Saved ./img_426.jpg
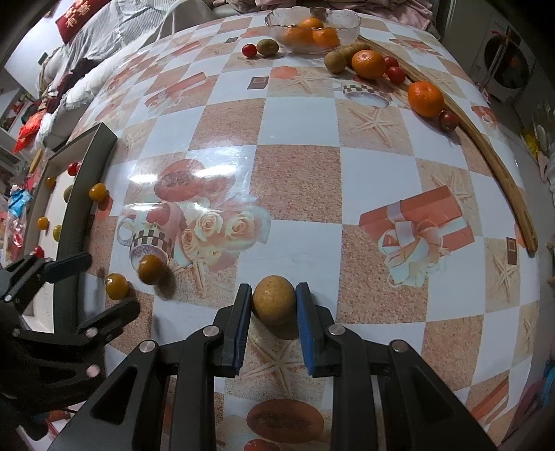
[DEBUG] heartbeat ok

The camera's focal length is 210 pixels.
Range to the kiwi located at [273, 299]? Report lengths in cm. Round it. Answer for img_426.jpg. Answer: around 11 centimetres
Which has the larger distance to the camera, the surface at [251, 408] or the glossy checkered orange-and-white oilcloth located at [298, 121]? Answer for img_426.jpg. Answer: the glossy checkered orange-and-white oilcloth located at [298, 121]
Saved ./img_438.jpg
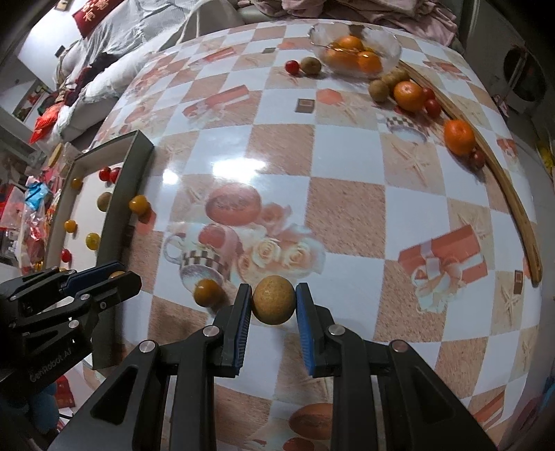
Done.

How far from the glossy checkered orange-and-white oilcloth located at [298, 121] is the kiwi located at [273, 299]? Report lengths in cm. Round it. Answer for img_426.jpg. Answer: around 14 centimetres
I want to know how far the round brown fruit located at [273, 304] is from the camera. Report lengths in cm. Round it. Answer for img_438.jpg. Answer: around 10 centimetres
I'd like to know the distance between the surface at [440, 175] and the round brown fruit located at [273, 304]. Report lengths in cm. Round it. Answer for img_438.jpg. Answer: around 19 centimetres
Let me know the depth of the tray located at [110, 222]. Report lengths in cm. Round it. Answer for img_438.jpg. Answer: around 18 centimetres
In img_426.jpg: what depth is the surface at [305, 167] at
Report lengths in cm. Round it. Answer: around 15 centimetres
